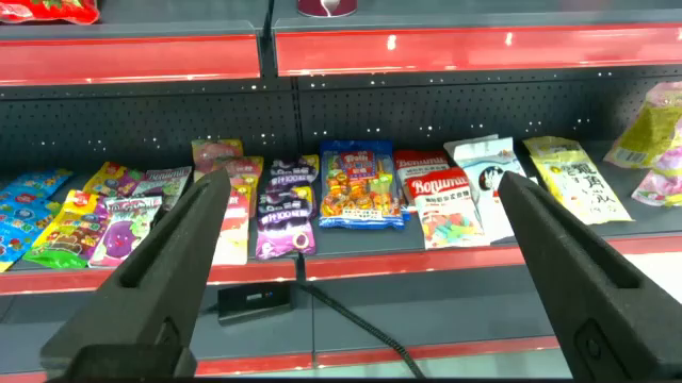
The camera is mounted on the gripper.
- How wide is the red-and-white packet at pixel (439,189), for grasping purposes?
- about 10.7 centimeters
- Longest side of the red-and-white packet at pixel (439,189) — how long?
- about 15.7 centimeters
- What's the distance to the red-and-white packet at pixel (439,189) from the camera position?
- about 68.0 centimeters
